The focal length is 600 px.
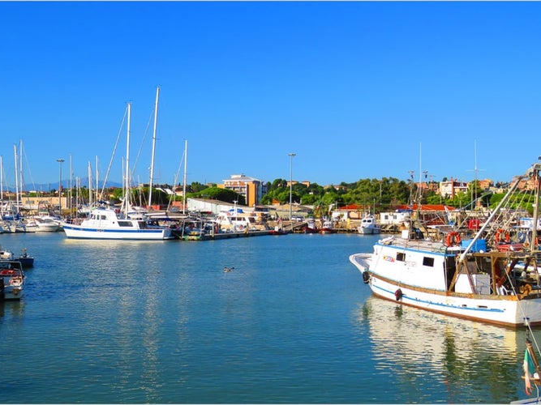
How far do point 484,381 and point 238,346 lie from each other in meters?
8.72

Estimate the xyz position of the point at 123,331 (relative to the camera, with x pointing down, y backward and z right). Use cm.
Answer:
(532, -2489, -604)

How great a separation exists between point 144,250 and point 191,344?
4280 centimetres

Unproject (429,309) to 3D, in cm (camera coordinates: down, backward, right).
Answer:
(490, -2768, 731)

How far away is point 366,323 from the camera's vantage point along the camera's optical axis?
87.0 feet

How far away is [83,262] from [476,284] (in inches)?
1404

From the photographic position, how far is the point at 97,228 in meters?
78.2

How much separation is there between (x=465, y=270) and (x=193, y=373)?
13092 mm

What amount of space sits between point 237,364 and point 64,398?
5.61 meters

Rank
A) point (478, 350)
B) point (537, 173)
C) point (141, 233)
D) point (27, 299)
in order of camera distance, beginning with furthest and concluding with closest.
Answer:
1. point (141, 233)
2. point (27, 299)
3. point (537, 173)
4. point (478, 350)

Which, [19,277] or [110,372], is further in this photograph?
[19,277]

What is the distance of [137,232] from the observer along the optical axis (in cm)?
7723

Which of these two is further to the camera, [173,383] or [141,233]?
[141,233]

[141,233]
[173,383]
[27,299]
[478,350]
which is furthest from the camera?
[141,233]

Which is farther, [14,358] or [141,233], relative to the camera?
[141,233]

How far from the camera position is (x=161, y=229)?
259ft

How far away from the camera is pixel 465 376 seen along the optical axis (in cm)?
1899

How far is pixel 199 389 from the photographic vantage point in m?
17.7

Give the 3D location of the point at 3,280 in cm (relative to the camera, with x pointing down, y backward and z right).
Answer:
(397, -3071, -1352)

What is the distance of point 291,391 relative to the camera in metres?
17.5

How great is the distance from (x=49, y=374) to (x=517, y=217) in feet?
156

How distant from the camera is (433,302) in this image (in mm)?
27337

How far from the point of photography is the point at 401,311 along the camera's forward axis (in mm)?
28739
